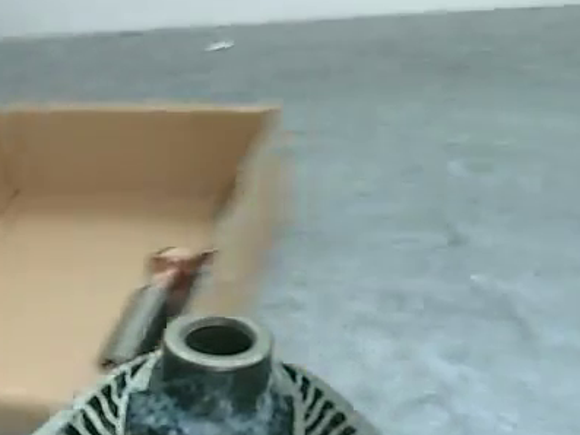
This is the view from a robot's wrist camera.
true distance point <254, 38> to point <561, 299> ... 27.5 cm
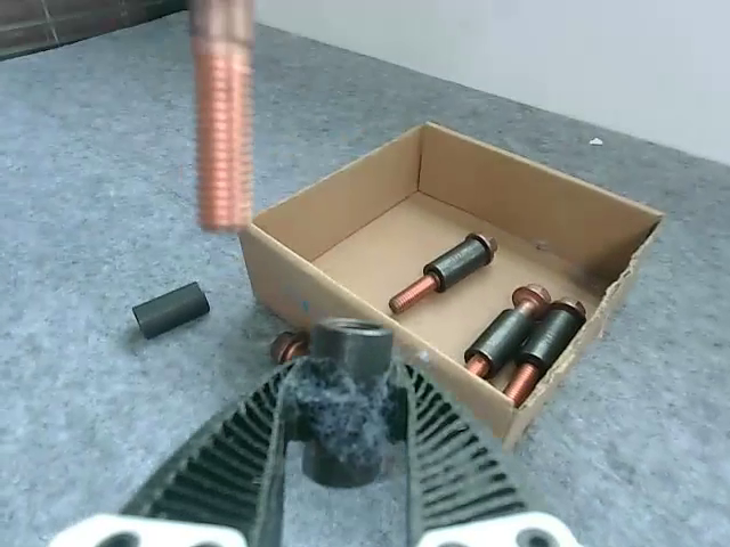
true distance point <335, 239> to point <475, 384> ... 15.3 cm
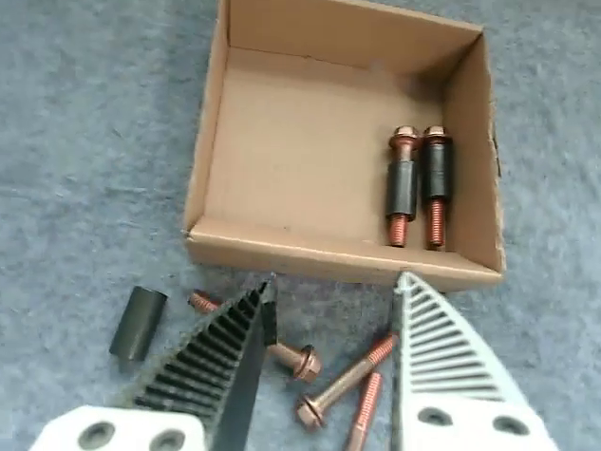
true distance point <82, 127> to point <567, 37> ... 35.4 cm
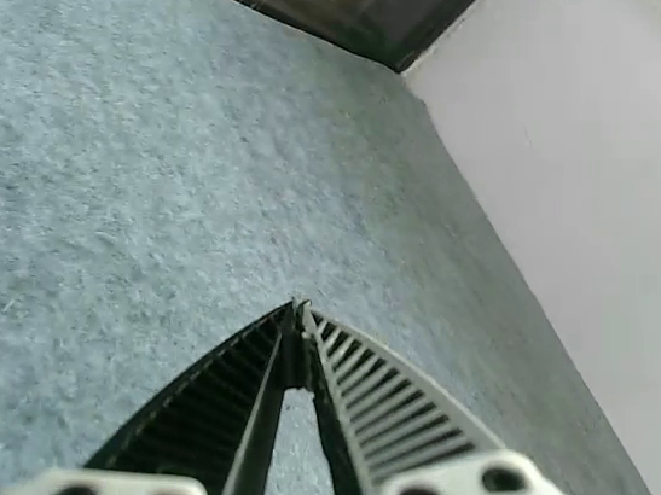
true distance point <320, 127> to point <374, 325> ... 16.9 cm
